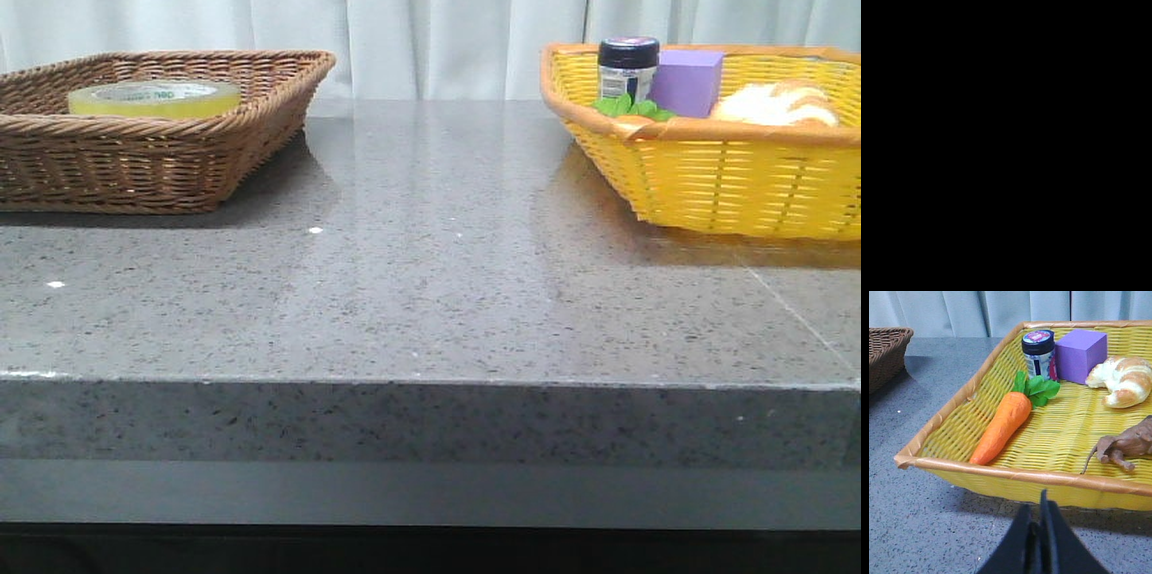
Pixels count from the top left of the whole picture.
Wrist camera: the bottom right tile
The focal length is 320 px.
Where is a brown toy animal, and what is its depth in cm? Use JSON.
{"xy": [1135, 443], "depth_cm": 33.8}
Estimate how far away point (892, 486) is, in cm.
36.4
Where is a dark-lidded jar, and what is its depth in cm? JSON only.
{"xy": [1038, 353], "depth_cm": 45.5}
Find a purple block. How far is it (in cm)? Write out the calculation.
Position in the image: (1081, 354)
Endpoints: (1081, 329), (1081, 383)
Apparent size = 383 - 329 = 54 px
Physical size ≈ 8.6 cm
Depth = focal length · physical size / apparent size = 320 · 8.6 / 54 = 51.0 cm
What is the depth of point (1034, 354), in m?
0.456
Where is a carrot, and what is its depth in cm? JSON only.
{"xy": [1002, 424], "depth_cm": 38.1}
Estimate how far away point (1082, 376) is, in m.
0.492
